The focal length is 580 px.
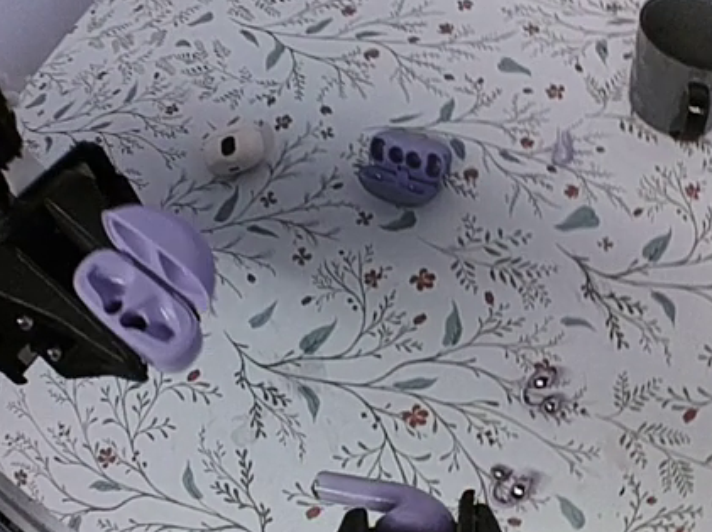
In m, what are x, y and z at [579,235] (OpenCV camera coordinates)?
(0.158, -0.021, 0.388)

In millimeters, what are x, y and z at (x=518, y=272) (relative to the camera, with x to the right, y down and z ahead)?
(112, 5, 387)

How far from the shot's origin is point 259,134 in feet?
1.54

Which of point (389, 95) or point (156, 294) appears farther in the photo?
point (389, 95)

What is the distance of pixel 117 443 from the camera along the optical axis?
0.40m

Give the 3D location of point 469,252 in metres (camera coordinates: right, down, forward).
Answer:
(0.080, -0.009, 0.402)

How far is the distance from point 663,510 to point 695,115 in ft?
0.85

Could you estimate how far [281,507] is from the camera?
1.159ft

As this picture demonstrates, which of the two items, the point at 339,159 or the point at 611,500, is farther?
the point at 339,159

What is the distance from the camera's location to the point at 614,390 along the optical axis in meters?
0.34

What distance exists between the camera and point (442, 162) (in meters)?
0.41

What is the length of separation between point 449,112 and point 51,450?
0.43 meters

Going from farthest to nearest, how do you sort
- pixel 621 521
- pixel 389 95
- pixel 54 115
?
pixel 54 115 > pixel 389 95 > pixel 621 521

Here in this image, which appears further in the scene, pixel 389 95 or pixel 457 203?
pixel 389 95

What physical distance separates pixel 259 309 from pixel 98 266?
0.24 meters

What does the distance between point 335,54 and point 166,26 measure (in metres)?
0.23

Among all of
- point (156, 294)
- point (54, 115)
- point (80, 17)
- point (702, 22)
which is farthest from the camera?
point (80, 17)

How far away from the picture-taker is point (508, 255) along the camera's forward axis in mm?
394

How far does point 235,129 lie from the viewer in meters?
0.47

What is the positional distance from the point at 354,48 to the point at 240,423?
348 mm

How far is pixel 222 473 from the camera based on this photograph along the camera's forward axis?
14.62 inches

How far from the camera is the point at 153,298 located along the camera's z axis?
0.17 metres

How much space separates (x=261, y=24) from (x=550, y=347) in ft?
1.42
